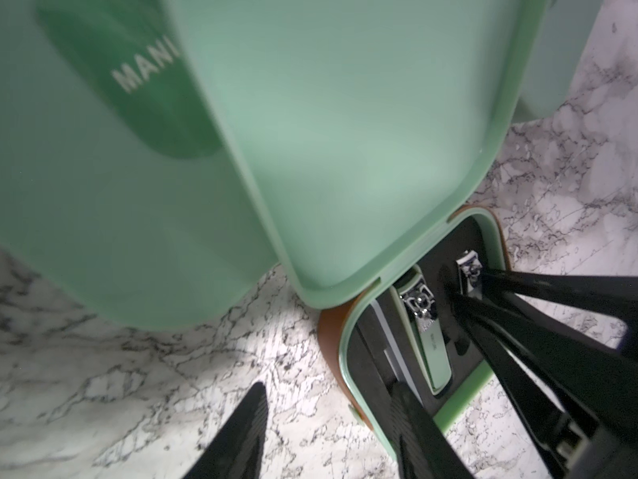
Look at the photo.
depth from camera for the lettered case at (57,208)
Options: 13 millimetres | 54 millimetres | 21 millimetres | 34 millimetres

54 millimetres

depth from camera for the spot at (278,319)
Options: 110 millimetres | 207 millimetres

110 millimetres

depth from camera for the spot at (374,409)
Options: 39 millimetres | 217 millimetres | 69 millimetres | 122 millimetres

122 millimetres

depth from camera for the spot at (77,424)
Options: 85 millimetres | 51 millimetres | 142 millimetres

85 millimetres

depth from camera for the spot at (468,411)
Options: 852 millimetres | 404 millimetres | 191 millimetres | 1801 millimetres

191 millimetres

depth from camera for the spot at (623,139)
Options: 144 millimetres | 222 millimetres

222 millimetres

